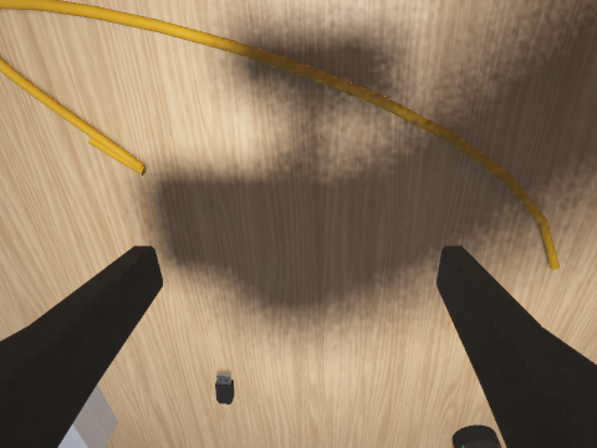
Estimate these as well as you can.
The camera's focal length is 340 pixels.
[request] Depth reading at the USB stick located at (224, 387) (inches)? Round it.
[reply] 13 inches
[request] how far apart pixel (319, 274) and pixel (220, 120)
I need it in inches. Round it.
[reply] 5 inches
[request] How far is pixel (542, 49) from where the picture was taken (inches)? Round it.
[reply] 7 inches
[request] Tell me the distance from the viewpoint to pixel (220, 120). I need it in inches. Round it.
[reply] 8 inches
[request] How far does the camera sit from pixel (255, 382) (inches)? Round it.
[reply] 13 inches
